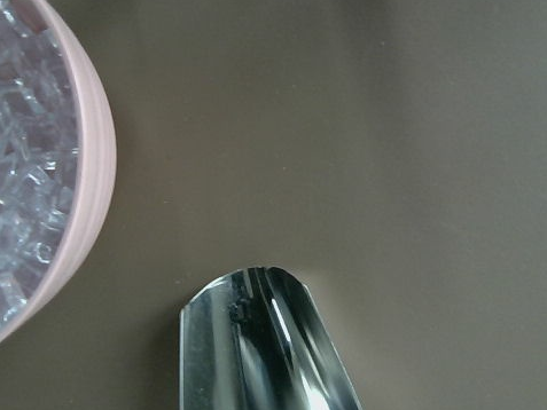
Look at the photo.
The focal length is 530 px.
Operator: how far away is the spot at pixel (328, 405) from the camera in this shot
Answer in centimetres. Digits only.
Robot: 27.2
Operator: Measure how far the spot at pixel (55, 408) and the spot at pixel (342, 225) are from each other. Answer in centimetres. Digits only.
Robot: 21.1
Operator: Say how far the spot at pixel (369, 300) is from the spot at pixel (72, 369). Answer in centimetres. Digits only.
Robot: 18.6
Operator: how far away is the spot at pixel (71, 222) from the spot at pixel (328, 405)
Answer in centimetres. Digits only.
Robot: 15.7
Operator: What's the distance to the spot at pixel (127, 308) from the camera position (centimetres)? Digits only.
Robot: 31.6
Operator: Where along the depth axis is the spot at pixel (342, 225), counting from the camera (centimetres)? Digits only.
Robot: 29.1
